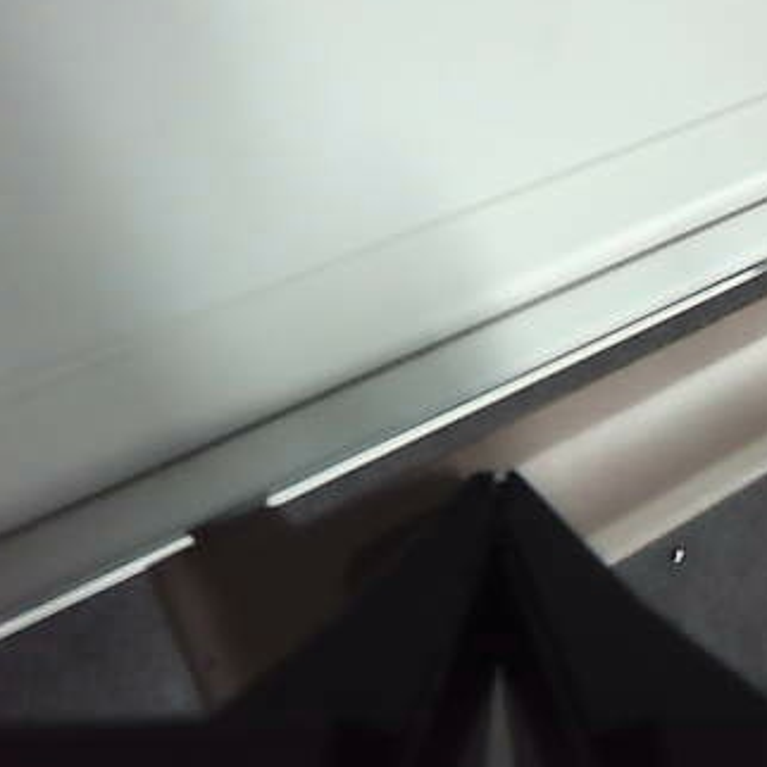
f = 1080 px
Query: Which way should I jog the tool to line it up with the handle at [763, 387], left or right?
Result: Right.
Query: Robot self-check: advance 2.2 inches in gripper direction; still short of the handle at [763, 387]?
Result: No.
